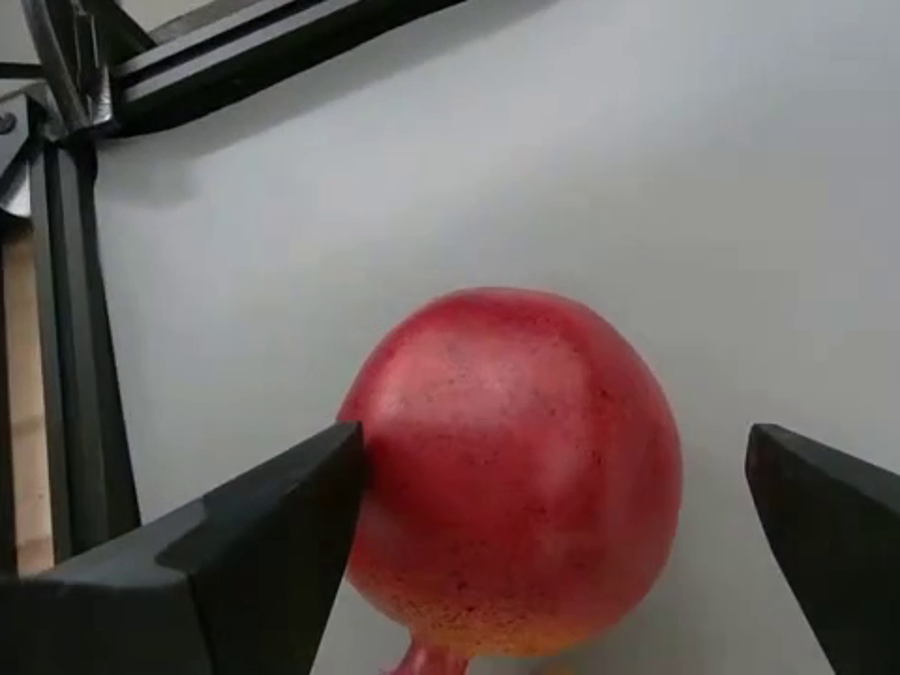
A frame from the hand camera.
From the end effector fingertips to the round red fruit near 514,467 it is 1.0 centimetres.
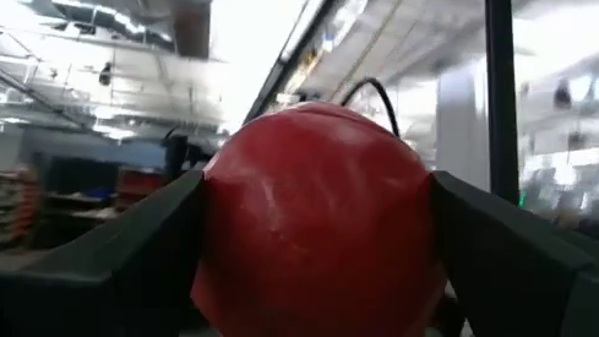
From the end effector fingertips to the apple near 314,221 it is 1.9 centimetres.
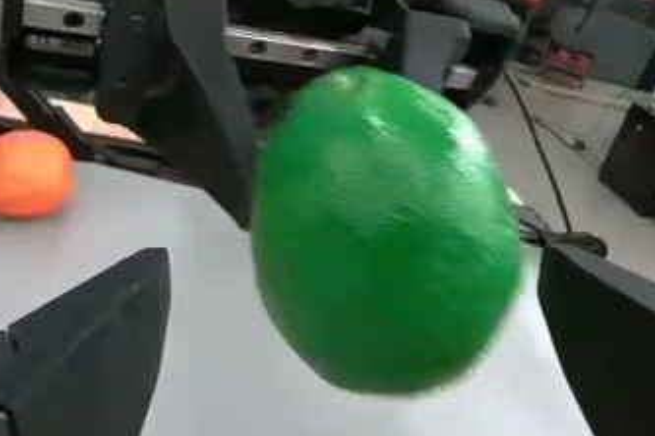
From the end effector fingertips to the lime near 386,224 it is 1.0 centimetres.
